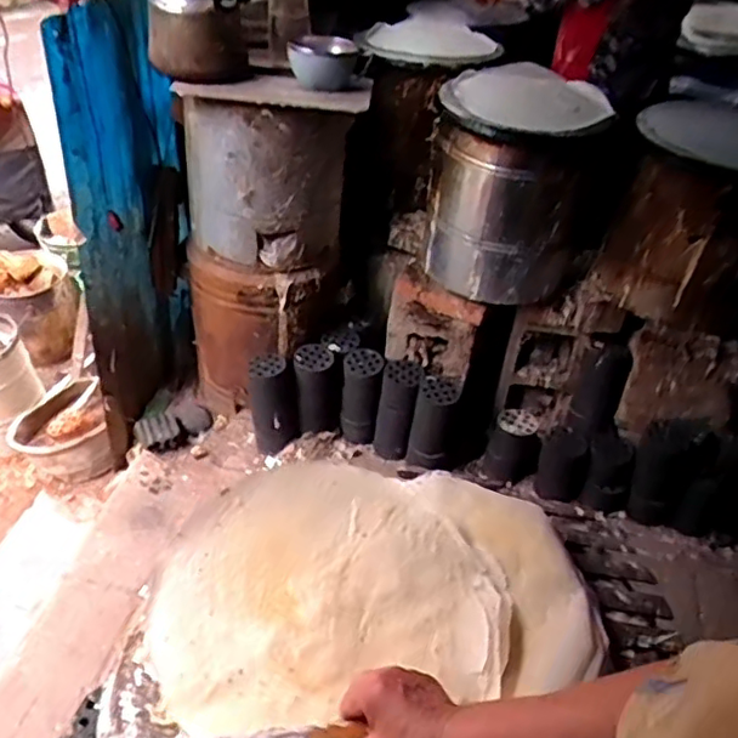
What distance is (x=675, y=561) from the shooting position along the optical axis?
1.705m

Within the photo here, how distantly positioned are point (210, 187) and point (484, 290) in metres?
0.665

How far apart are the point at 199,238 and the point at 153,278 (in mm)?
251

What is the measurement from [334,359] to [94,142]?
0.725 meters

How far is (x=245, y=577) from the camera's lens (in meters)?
0.744

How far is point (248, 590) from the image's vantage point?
28.88 inches

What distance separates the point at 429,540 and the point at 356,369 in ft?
3.299

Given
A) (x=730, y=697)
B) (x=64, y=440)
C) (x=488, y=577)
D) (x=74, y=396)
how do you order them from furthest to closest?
(x=74, y=396), (x=64, y=440), (x=488, y=577), (x=730, y=697)

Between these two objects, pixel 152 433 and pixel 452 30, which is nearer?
pixel 152 433

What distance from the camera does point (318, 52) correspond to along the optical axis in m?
1.429

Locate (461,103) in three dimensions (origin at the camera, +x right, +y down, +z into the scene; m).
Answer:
(0.193, -0.553, 1.471)

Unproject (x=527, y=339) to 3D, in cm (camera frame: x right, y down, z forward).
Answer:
(41.0, -7.7, 182.8)

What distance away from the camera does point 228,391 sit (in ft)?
6.220

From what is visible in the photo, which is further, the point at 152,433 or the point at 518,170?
the point at 152,433

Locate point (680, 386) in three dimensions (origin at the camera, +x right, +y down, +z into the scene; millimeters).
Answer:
(739, 42, 1676)

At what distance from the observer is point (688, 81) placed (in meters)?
2.521

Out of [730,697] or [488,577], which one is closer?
[730,697]

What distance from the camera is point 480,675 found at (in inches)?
26.20

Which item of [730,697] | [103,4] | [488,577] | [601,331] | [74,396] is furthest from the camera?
[74,396]

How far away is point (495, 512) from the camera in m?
0.827

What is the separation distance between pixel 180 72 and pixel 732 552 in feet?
5.553

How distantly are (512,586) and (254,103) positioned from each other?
1067 millimetres

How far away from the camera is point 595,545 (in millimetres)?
857
